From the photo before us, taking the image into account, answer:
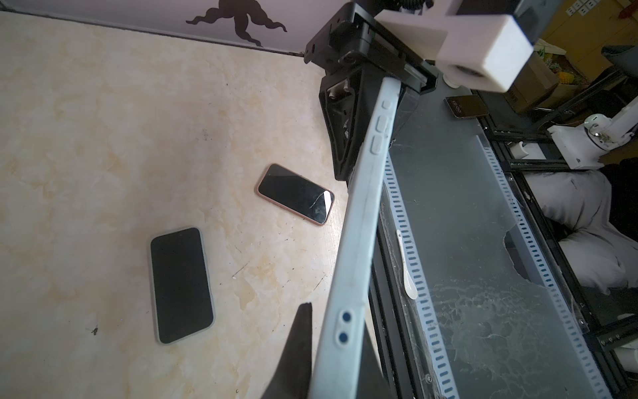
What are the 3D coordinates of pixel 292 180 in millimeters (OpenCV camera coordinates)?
(-59, -21, 460)

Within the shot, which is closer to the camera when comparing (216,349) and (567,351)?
(216,349)

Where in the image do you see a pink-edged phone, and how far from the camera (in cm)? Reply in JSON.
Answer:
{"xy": [295, 195], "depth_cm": 45.1}

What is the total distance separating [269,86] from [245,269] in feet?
1.359

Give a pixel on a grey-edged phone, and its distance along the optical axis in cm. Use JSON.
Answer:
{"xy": [181, 285], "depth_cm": 34.5}

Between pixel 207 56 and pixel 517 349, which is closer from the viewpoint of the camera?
pixel 517 349

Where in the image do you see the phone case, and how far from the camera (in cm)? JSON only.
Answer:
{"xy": [359, 241], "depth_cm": 7.0}

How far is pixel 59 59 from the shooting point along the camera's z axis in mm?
453

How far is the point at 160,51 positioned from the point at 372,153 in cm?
65.6

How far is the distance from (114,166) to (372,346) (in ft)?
1.676

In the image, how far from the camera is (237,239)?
0.398m

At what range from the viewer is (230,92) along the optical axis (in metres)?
0.525

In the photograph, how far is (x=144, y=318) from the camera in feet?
1.064

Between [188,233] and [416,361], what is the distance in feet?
1.452

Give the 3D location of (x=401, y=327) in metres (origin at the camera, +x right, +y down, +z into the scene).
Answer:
(0.147, 0.233, 0.406)

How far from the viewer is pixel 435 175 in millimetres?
578

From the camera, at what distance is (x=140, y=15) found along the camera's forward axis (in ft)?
1.859

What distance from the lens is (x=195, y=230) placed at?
0.378 metres

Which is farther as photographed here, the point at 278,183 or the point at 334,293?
the point at 278,183

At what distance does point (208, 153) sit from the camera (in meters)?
0.450
